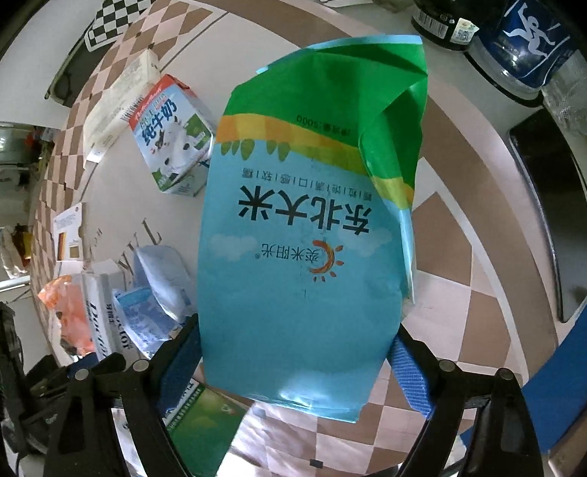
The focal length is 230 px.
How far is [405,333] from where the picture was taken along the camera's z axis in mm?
90

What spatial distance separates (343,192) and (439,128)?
3.90 inches

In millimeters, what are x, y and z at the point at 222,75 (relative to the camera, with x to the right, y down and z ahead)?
(-57, -133, 150)

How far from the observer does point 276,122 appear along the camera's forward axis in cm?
8.1

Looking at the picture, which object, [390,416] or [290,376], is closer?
[290,376]

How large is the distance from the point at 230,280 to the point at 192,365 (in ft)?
0.138

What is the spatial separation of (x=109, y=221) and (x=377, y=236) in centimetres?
24.8

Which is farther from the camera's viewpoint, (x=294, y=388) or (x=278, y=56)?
(x=278, y=56)

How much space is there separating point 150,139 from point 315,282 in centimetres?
15.3

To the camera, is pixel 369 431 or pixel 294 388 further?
pixel 369 431

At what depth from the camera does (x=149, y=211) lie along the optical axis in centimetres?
17.3

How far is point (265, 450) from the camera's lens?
159mm

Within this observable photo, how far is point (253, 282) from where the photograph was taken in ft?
0.291

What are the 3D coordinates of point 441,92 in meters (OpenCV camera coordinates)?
(0.104, -0.106, 0.118)

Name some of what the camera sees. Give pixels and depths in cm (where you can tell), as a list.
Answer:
- green carton (204,417)
- dark bottle (442,13)
- checked table (465,260): 11.7 cm
- blue-and-green rice bag (302,242): 8.8 cm
- milk carton (173,139): 13.3 cm

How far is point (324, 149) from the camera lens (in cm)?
8.4

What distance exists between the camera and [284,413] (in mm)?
151

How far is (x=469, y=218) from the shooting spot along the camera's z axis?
0.116 m
